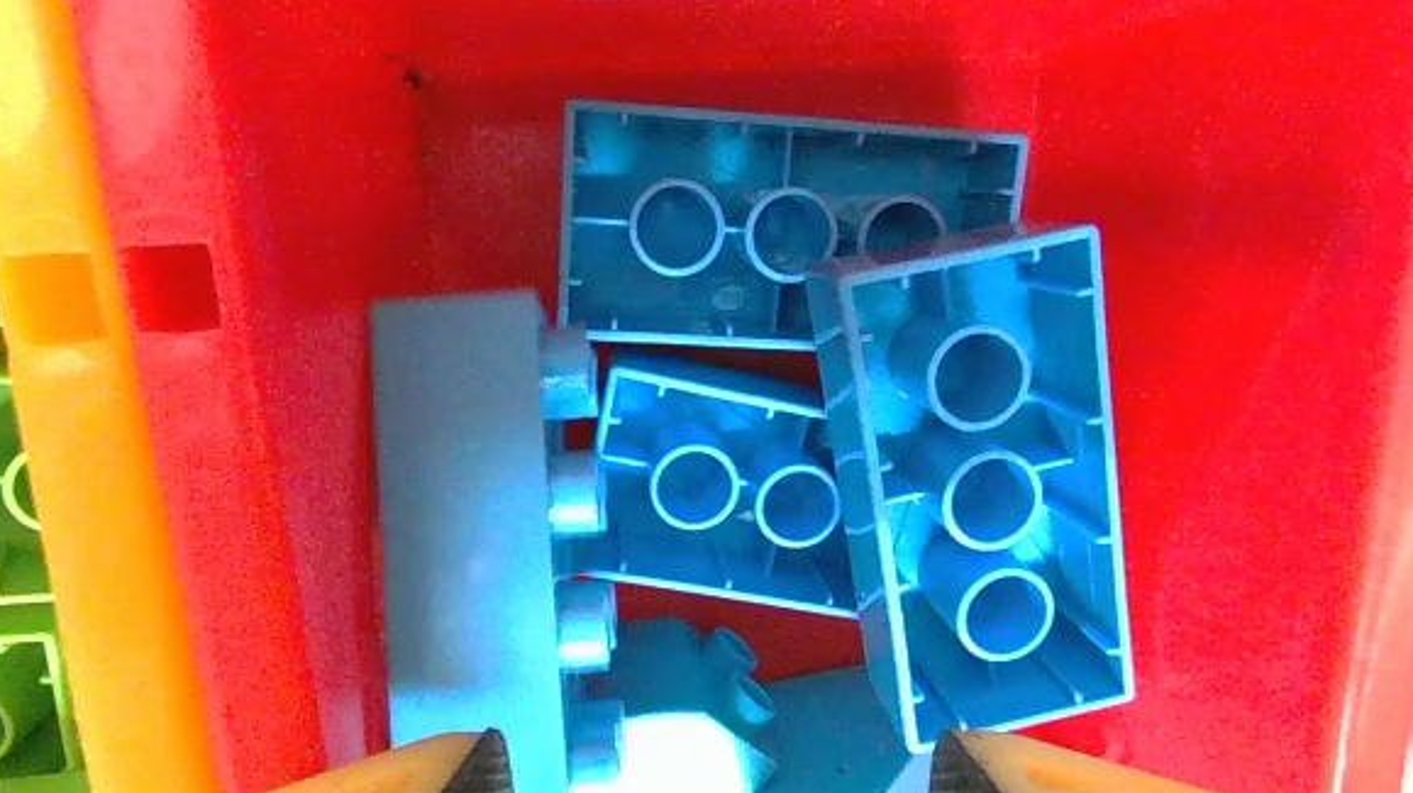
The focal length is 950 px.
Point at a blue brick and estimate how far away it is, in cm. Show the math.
Position in the image: (713, 457)
Opposite edges: (713, 593), (749, 376)
Apparent span = √((749 − 713)² + (593 − 376)²) = 220 px
Real span ≈ 3.3 cm
Distance = focal length × real span / apparent span = 950 × 3.3 / 220 = 14.2 cm
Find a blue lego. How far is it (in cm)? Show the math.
Position in the image: (704, 213)
Opposite edges: (781, 348), (798, 119)
Apparent span = √((798 − 781)² + (348 − 119)²) = 230 px
Real span ≈ 3.2 cm
Distance = focal length × real span / apparent span = 950 × 3.2 / 230 = 13.2 cm
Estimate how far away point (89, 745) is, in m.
0.09
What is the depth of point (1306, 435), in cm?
10.2
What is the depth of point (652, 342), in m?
0.13
